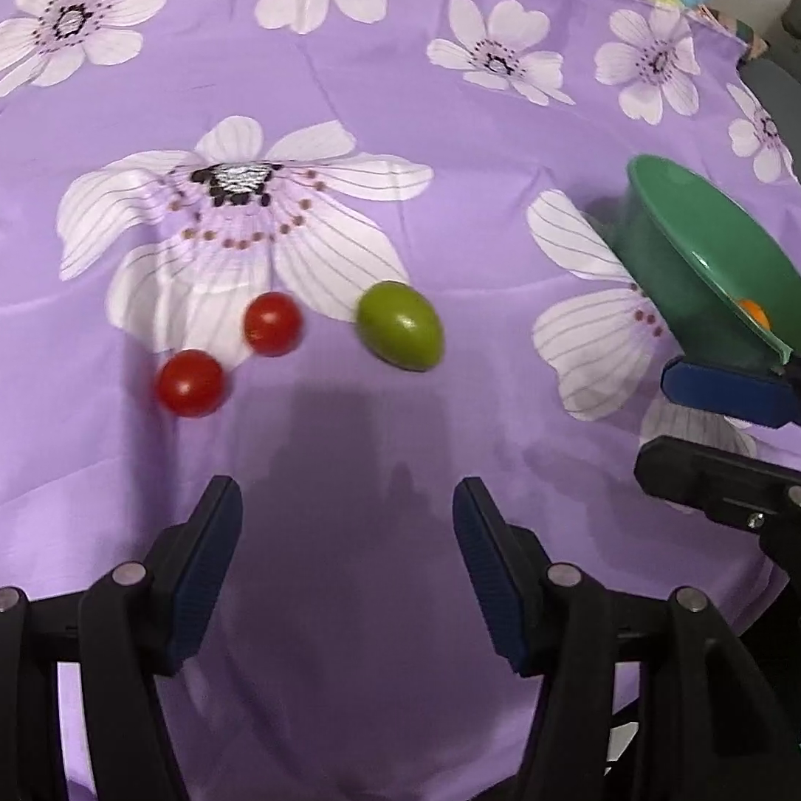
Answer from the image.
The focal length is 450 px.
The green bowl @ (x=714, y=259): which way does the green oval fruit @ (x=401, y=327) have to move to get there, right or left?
right
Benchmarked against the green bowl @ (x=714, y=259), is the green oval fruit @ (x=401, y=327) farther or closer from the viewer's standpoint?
closer
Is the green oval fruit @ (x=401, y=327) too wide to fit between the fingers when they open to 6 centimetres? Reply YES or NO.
NO
